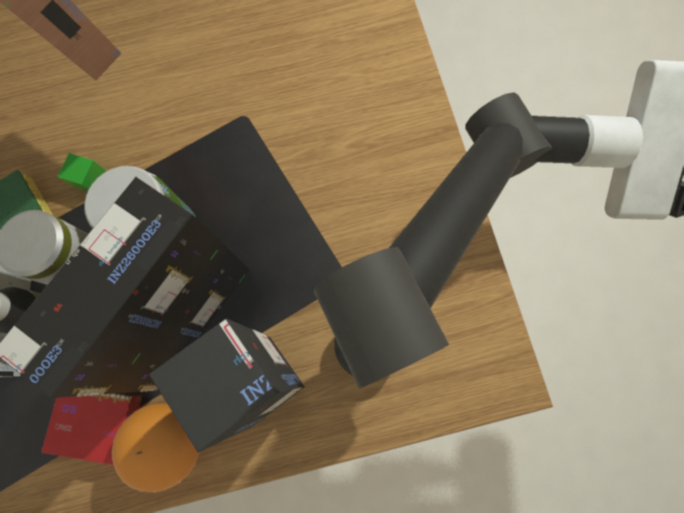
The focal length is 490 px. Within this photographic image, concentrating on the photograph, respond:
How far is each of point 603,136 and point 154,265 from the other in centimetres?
41.1

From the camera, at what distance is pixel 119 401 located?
0.520 m

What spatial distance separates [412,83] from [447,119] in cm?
6.7

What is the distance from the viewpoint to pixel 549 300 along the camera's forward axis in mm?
1258

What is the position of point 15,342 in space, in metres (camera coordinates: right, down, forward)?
(-0.240, 0.063, 0.361)

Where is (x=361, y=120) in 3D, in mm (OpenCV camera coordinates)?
(24, -171, 619)

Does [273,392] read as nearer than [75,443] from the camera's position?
Yes

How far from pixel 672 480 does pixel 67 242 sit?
135.3 cm

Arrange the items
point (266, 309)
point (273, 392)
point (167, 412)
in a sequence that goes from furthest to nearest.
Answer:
1. point (266, 309)
2. point (167, 412)
3. point (273, 392)

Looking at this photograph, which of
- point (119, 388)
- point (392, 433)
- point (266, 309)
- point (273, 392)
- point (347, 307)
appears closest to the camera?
point (347, 307)

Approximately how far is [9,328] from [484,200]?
1.553ft

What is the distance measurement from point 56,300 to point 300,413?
278 millimetres

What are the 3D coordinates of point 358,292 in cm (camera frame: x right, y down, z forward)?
(0.9, 1.9, 26.0)

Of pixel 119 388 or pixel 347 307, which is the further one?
pixel 119 388

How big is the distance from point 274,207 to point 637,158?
0.389m

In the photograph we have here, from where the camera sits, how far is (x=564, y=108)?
4.536ft

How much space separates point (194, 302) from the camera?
0.486 meters

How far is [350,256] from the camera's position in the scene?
0.578 meters

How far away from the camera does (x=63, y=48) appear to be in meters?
0.433

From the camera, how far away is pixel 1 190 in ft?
1.911

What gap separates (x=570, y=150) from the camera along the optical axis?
459 millimetres

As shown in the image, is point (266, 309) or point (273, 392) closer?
point (273, 392)

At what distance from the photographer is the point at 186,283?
0.444m
